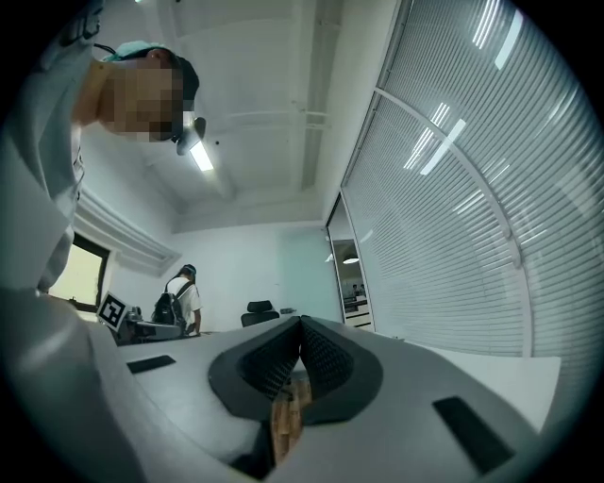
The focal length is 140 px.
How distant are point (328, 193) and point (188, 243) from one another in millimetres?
2711

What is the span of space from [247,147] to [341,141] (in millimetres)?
1599

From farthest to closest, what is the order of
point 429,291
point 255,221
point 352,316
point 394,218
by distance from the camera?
point 255,221 → point 352,316 → point 394,218 → point 429,291

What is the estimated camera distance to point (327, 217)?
91.88 inches

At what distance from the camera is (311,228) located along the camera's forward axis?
8.246ft

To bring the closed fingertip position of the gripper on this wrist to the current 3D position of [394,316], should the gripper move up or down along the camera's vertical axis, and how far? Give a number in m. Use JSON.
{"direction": "down", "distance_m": 0.484}

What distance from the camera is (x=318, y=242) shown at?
7.887 ft

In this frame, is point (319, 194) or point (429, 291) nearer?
point (429, 291)

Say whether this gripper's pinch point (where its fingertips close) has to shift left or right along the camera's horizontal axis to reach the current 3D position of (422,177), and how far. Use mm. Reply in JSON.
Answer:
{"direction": "right", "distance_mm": 654}

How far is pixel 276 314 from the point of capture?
1.884 m

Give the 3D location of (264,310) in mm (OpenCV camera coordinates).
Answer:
(-558, 965, 1885)

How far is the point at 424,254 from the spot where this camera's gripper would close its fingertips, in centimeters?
86.7

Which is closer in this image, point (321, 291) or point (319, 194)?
point (321, 291)

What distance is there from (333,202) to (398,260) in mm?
1347

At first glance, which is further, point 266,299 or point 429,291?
point 266,299

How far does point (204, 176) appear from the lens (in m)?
2.290

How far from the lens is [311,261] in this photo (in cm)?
226.5

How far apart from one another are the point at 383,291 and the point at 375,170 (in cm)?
98.4

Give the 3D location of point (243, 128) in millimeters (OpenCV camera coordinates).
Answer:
(-944, -1785, 1758)

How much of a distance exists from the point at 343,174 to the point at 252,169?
188.4 cm

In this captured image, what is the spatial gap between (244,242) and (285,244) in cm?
70.7

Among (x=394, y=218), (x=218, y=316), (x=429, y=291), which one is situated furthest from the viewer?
(x=218, y=316)

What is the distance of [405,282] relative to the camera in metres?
0.794

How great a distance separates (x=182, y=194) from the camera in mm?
2500

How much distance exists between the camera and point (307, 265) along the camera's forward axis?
2.234m

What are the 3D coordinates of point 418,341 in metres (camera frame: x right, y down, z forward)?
(0.696, 0.598, 0.616)

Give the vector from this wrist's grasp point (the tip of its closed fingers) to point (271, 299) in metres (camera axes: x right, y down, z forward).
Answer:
(-0.475, 0.783, 1.901)
